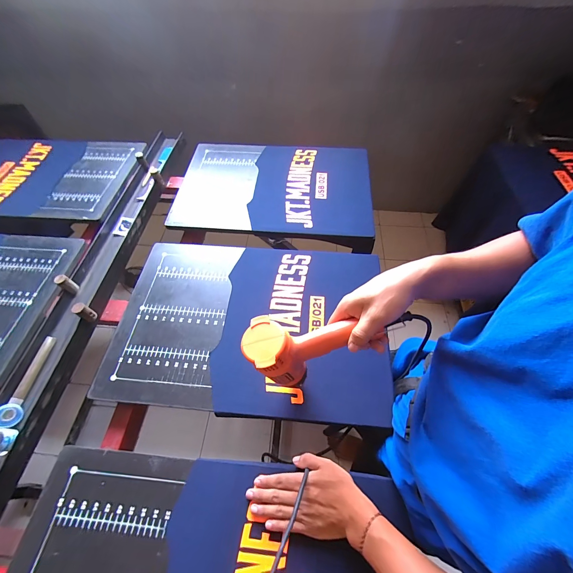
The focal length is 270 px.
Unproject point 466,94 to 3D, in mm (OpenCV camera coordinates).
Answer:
(810, -867, 1214)

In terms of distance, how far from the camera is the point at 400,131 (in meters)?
1.438

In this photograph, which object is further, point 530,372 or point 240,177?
point 240,177

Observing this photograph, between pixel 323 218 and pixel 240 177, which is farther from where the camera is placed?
pixel 240 177

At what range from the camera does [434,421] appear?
340mm

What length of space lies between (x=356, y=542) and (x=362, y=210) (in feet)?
2.437

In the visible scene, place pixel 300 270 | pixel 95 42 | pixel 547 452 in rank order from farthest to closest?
pixel 95 42, pixel 300 270, pixel 547 452

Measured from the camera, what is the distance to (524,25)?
93.7cm

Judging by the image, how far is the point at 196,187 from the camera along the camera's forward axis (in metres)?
0.896

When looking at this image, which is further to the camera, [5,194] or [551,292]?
[5,194]

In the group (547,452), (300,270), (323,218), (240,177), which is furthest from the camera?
(240,177)

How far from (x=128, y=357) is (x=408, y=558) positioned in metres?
0.570

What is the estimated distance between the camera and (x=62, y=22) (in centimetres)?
123.5

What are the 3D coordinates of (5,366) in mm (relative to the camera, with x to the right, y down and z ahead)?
(-596, 169, 570)

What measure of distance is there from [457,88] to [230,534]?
169.3 cm

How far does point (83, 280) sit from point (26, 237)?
0.292 m

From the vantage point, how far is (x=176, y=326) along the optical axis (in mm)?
607

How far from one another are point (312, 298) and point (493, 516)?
44.8 cm

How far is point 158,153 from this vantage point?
3.176 feet

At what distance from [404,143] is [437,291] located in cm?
152.3

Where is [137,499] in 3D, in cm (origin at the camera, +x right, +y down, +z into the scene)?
(-24.5, 35.1, 44.2)

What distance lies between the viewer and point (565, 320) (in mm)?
213

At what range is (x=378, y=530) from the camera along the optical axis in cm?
35.7
